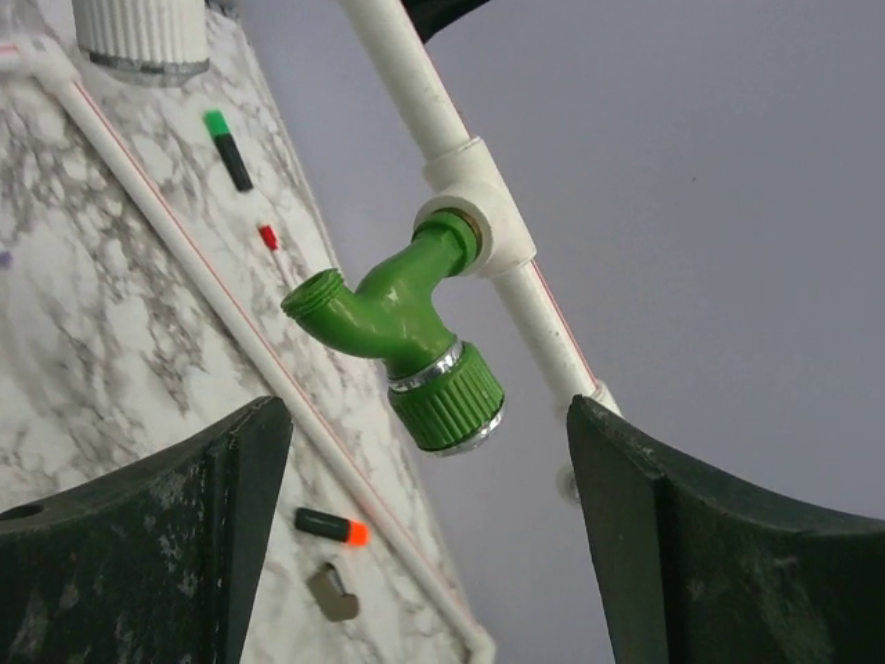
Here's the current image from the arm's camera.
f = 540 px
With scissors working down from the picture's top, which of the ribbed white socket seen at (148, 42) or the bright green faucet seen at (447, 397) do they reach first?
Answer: The ribbed white socket
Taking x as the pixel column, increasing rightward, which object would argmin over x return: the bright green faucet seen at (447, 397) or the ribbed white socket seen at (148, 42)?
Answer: The ribbed white socket
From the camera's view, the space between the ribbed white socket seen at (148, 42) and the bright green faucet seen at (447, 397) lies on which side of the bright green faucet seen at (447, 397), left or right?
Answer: Left
